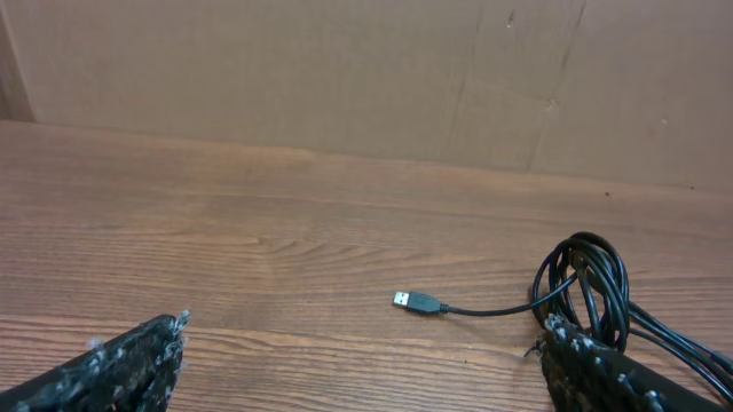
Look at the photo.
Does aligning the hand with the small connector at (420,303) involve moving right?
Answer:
yes
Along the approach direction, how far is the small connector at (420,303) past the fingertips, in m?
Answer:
0.187 m
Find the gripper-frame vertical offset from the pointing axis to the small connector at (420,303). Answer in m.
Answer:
down 0.149 m
